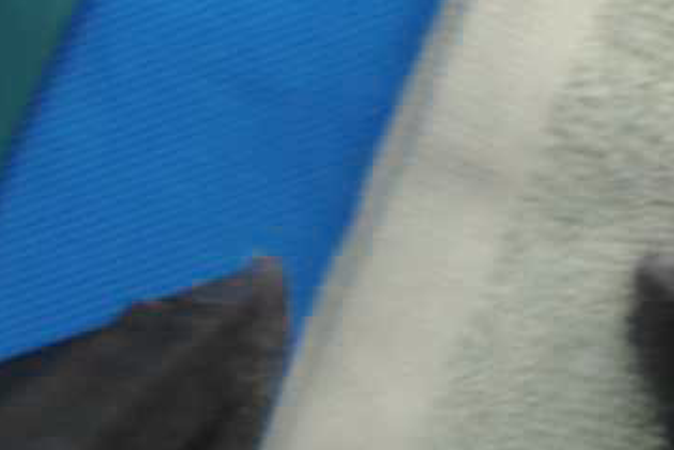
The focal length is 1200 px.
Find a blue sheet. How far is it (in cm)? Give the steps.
Position in the image: (240, 51)
Endpoints: (71, 31), (364, 173)
Span in the image = √((364 − 71)² + (173 − 31)²) = 326 px
Physical span ≈ 4.1 cm
Depth = focal length × physical span / span in the image = 1200 × 4.1 / 326 = 15.1 cm
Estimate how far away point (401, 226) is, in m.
0.138
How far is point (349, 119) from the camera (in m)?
0.141
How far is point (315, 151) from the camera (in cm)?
14.2
